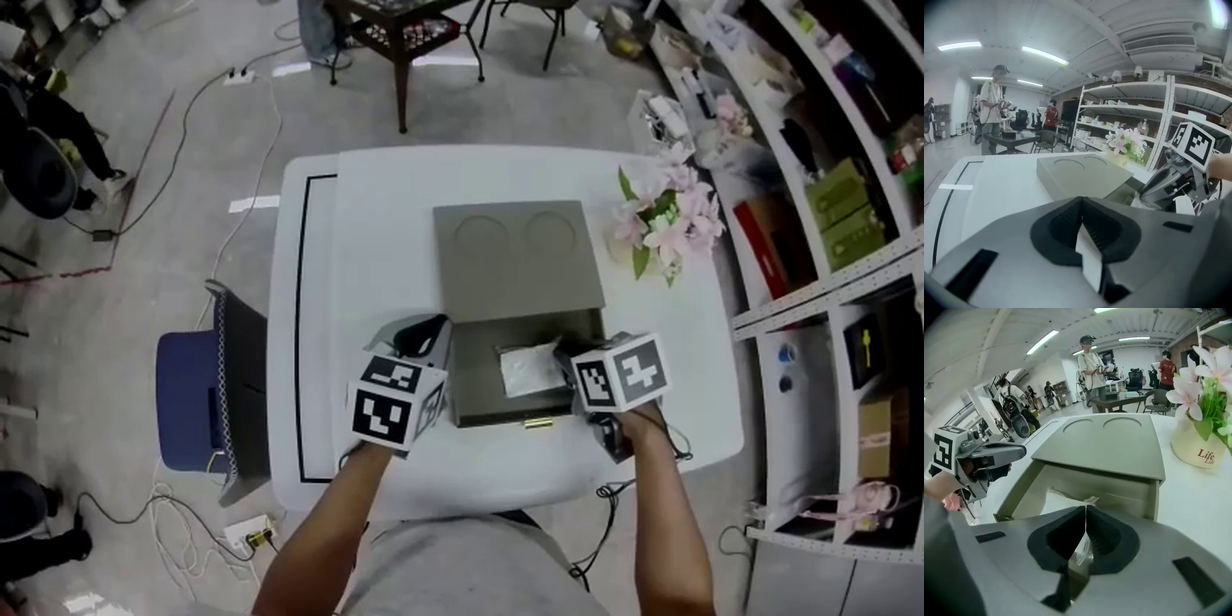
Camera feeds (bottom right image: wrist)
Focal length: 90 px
The small package seen at (1059, 503) and the open grey container seen at (1014, 493) are 10.3 centimeters apart.
From the viewpoint, the point at (1044, 445) is farther than the open grey container seen at (1014, 493) by approximately 4.3 centimeters.
From where the picture was taken, the small package seen at (1059, 503) is about 14.4 centimeters away.
